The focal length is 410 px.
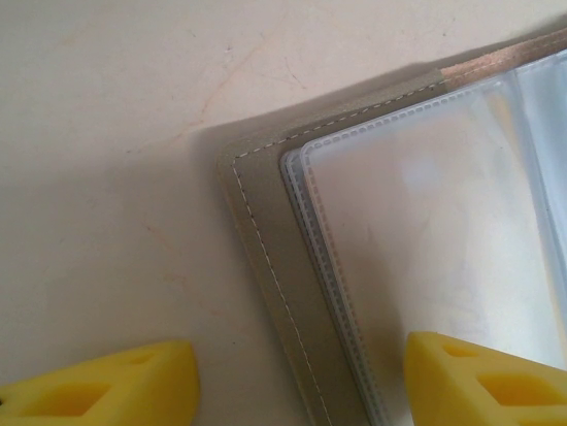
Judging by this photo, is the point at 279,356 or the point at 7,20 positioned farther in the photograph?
the point at 279,356

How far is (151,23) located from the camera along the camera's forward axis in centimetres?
8.3

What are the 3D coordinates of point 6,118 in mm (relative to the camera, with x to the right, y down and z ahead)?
(-54, -19, 79)

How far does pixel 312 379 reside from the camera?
100 millimetres

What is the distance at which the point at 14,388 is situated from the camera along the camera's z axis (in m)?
0.068

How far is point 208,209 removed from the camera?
9.0 centimetres

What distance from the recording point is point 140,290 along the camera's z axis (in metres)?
0.088

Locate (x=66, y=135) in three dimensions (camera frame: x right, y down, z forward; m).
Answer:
(-0.044, -0.016, 0.082)

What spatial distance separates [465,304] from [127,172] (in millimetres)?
89

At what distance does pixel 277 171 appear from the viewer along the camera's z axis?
93 millimetres

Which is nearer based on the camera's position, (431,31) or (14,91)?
(14,91)

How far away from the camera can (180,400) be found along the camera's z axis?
0.090 metres

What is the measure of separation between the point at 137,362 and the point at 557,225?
0.109 m

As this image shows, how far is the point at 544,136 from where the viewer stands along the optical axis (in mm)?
106

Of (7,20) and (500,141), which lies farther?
(500,141)

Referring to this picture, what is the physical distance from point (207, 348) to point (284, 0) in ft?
0.264

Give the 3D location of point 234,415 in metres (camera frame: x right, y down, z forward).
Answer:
(-0.012, 0.048, 0.096)

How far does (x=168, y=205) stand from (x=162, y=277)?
0.63 inches

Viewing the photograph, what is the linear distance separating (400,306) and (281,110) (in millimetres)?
56

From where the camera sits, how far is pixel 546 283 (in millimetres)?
109
